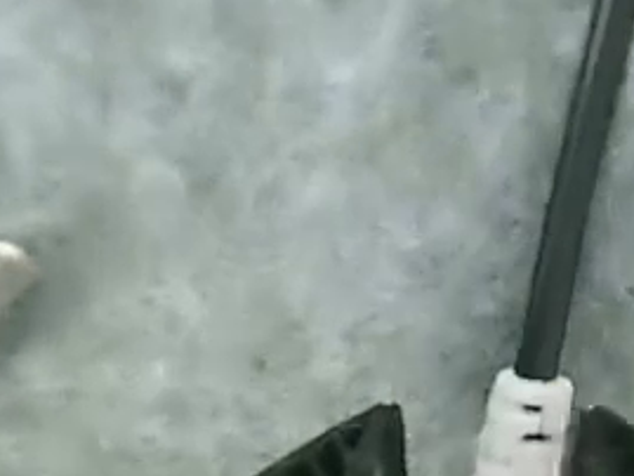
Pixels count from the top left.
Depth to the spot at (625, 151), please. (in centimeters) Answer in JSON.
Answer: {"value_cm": 13.7}
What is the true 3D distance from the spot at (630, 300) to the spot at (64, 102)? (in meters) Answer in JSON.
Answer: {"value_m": 0.078}
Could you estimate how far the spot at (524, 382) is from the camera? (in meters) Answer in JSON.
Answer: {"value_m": 0.140}
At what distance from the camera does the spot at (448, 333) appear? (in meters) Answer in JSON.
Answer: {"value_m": 0.143}
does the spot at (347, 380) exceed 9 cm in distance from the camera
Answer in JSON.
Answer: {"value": true}
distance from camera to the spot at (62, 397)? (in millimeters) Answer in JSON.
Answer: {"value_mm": 147}
